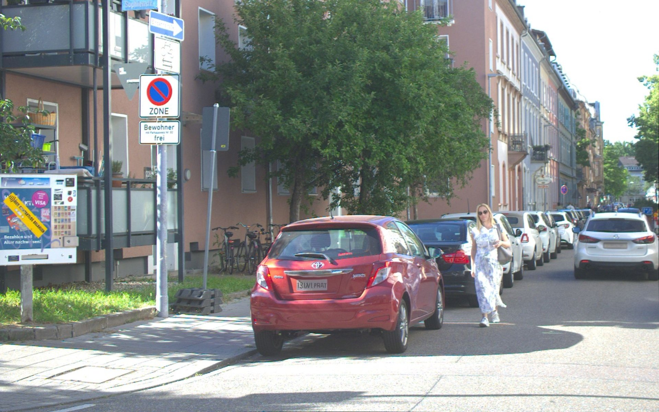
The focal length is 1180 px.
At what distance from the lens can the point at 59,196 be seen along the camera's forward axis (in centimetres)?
1339

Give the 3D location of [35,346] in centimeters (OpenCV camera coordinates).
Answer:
(-321, 158, 1294)

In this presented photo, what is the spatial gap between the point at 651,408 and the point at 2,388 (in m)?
5.65

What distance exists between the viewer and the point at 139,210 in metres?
18.9

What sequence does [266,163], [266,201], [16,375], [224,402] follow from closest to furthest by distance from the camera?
1. [224,402]
2. [16,375]
3. [266,163]
4. [266,201]

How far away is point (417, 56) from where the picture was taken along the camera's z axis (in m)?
25.3

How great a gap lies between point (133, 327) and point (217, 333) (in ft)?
3.59

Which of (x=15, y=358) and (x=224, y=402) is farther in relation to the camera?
(x=15, y=358)

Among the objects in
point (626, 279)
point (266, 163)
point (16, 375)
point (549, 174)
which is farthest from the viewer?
point (549, 174)

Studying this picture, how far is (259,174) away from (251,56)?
557cm

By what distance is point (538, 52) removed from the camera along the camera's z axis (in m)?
73.1

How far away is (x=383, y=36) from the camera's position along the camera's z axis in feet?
85.2

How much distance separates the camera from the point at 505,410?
9.00 meters

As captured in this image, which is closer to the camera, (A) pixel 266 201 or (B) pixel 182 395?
(B) pixel 182 395

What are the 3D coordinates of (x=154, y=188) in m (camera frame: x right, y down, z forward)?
(-3.11, -0.24, 21.19)

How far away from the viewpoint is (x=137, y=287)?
64.6 ft

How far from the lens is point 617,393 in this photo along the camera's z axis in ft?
32.1

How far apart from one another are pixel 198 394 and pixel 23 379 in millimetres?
1750

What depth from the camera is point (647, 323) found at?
51.9 feet

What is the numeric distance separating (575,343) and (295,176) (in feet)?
53.7

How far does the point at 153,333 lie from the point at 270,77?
12780 mm

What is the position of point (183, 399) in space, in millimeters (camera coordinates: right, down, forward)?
(-1234, 1686, 10103)

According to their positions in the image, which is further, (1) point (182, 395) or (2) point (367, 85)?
(2) point (367, 85)
